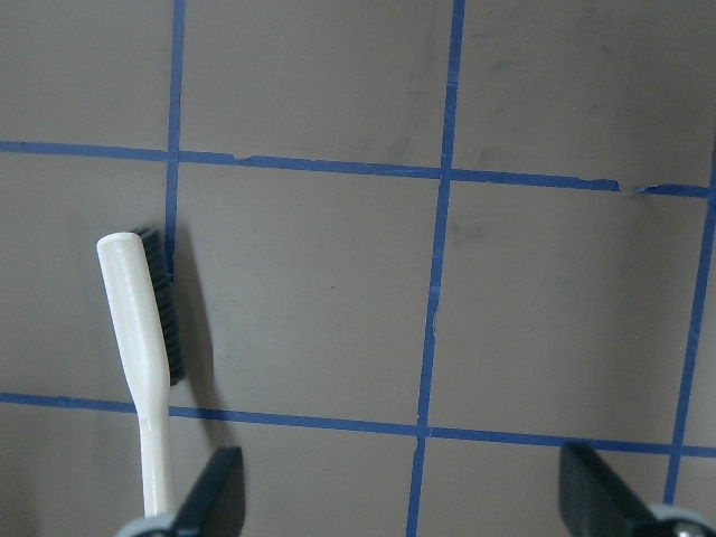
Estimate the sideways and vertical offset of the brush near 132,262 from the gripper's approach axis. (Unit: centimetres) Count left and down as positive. (19.9, -3.7)
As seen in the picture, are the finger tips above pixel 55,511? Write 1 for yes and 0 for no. 1
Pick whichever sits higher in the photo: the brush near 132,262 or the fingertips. the brush near 132,262
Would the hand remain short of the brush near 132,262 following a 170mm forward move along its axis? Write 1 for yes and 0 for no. 1
